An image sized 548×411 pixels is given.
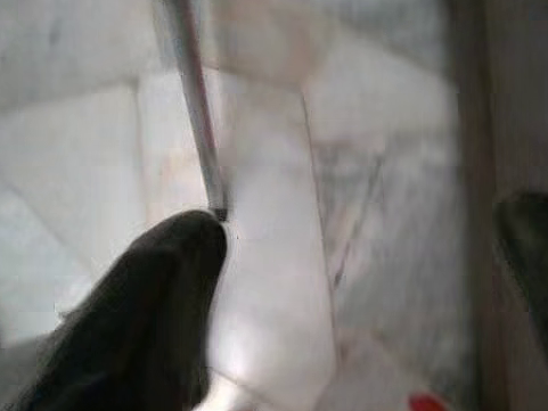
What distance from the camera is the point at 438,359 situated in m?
0.646

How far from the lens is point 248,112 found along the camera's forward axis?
624 millimetres

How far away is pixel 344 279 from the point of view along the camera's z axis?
639mm

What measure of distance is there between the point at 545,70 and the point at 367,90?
0.319 m

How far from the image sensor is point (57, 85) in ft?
2.039

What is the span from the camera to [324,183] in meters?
0.630

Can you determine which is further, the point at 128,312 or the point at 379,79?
the point at 379,79

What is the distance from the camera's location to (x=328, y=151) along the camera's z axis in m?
0.629

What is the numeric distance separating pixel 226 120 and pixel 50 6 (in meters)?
0.262

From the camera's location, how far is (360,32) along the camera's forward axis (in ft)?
2.041

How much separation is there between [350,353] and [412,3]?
49.2 centimetres

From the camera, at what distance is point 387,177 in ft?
2.073

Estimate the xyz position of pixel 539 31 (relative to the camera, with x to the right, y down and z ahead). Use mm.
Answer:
(192, -126, 322)

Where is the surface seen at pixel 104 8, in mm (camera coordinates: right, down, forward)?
(-216, -252, 617)

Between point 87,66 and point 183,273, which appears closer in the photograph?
point 183,273

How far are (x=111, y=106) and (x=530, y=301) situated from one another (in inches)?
24.26

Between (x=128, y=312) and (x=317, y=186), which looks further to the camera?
(x=317, y=186)

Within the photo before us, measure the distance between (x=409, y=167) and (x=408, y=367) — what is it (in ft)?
0.936

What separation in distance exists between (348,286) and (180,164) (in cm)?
28.2

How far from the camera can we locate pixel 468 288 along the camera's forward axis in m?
0.643

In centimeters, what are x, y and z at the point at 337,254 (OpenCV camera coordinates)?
(9.0, 6.9, 63.7)
